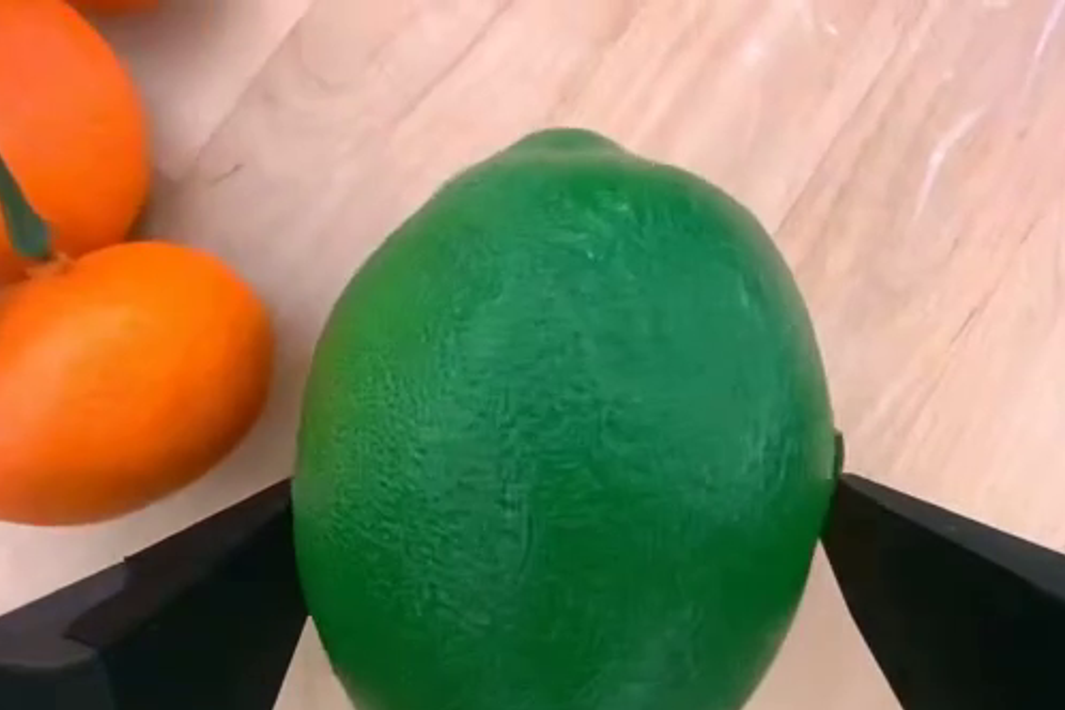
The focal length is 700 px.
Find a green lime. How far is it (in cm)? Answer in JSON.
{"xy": [565, 386], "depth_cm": 7.2}
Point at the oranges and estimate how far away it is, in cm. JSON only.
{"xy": [75, 364], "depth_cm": 7.8}
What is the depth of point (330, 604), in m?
0.079
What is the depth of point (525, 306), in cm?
7.2
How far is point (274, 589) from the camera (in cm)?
9.0
